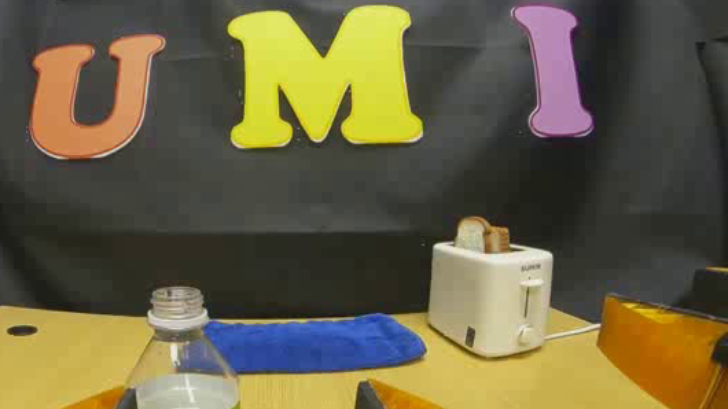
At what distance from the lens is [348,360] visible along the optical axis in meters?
0.526

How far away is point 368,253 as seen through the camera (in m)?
0.730

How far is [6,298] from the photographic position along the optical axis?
0.644 m

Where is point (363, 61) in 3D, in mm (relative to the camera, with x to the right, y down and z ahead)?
(10, -285, 742)

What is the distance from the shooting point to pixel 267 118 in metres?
0.721

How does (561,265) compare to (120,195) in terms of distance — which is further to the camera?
(561,265)

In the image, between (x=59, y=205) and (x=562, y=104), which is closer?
(x=59, y=205)

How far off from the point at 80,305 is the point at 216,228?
0.327 metres

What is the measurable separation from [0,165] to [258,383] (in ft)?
2.292

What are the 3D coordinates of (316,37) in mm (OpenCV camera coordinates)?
(-70, -340, 737)

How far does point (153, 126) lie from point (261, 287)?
0.378m

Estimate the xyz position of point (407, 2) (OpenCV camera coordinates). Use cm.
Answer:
(10.6, -43.4, 76.3)

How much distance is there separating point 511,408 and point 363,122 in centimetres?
54.3

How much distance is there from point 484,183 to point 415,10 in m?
0.383

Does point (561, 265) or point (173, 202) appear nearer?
point (173, 202)

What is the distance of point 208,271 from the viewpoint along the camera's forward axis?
2.279 feet

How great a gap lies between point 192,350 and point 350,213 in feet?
1.815

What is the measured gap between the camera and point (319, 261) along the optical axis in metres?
0.718

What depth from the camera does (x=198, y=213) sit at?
0.691 metres

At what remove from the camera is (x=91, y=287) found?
0.673m

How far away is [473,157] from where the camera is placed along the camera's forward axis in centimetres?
76.1
